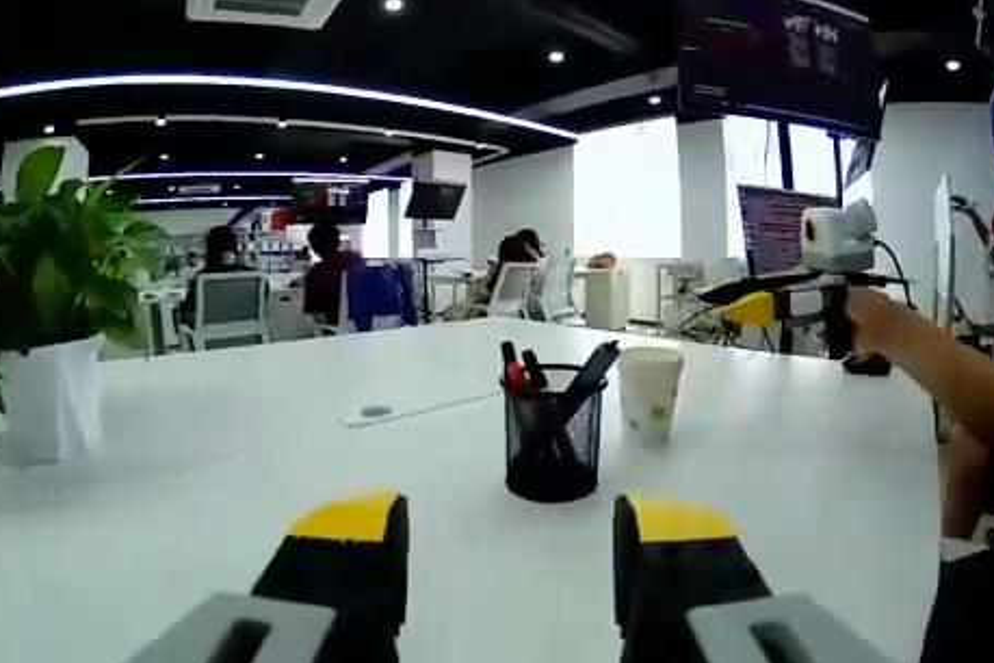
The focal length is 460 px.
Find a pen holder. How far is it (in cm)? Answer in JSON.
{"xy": [553, 460], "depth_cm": 34.2}
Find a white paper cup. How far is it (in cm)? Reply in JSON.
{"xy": [650, 369], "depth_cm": 43.6}
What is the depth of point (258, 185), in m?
5.54
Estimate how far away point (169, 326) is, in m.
2.88
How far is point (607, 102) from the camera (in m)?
4.92
